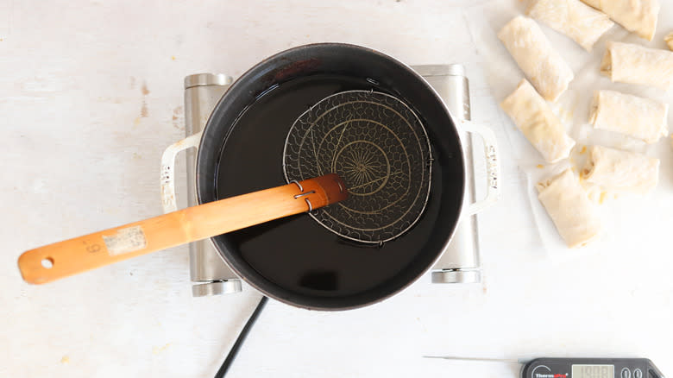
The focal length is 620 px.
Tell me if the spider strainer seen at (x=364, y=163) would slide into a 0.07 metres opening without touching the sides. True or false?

false

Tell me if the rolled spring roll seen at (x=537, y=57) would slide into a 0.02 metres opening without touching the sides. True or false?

false

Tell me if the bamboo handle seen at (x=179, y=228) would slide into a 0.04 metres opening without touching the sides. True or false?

true

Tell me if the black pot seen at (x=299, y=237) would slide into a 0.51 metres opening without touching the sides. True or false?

true

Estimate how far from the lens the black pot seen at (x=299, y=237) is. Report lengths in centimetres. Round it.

roughly 62 centimetres

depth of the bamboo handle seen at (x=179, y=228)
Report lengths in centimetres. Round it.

roughly 48 centimetres

